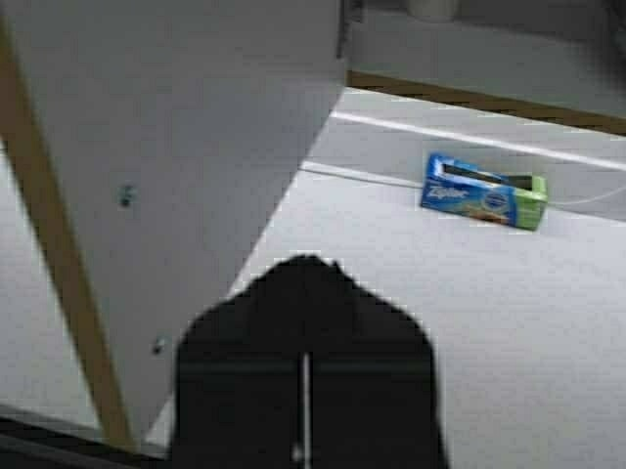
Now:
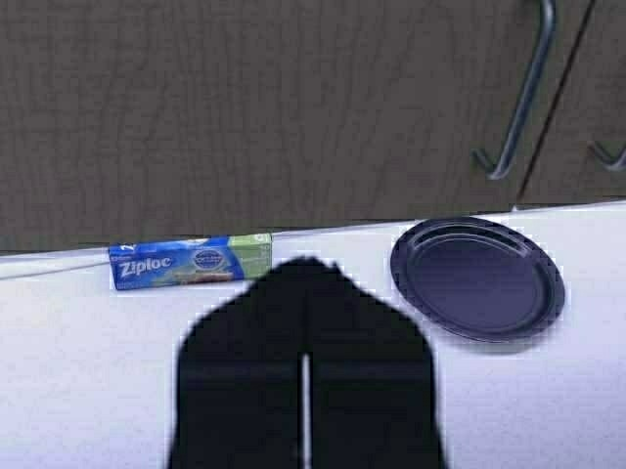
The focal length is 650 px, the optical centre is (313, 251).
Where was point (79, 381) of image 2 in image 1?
[388, 252]
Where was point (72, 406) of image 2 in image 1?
[382, 265]
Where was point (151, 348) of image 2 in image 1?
[438, 248]
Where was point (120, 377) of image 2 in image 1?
[415, 258]
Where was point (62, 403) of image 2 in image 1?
[375, 260]
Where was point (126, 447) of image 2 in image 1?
[414, 299]
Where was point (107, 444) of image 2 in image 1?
[402, 293]
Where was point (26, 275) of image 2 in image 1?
[360, 179]
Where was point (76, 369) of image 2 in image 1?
[387, 245]
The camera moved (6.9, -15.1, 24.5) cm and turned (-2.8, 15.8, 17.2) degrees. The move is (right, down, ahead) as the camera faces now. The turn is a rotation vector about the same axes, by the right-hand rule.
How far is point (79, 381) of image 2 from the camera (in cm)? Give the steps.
Same point in image 1: (388, 252)
Lens distortion: small
Corrected for the turn = (388, 252) rotated by (2.8, -15.8, -17.2) degrees = (202, 225)
Disparity in y = 225 - 381 = -156 px
Pixels from centre = 225 - 251 = -26 px
Depth = (focal length * move down - pixels from centre * move ahead) / disparity = (650 * (-15.1) - (-26) * 24.5) / (-156) = (-9815 - (-637)) / (-156) = -9178 / (-156) = 58.8 cm
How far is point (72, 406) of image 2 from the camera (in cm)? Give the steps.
Same point in image 1: (382, 265)
Lens distortion: small
Corrected for the turn = (382, 265) rotated by (2.8, -15.8, -17.2) degrees = (200, 239)
Disparity in y = 239 - 406 = -167 px
Pixels from centre = 239 - 251 = -12 px
Depth = (focal length * move down - pixels from centre * move ahead) / disparity = (650 * (-15.1) - (-12) * 24.5) / (-167) = (-9815 - (-294)) / (-167) = -9521 / (-167) = 57.0 cm
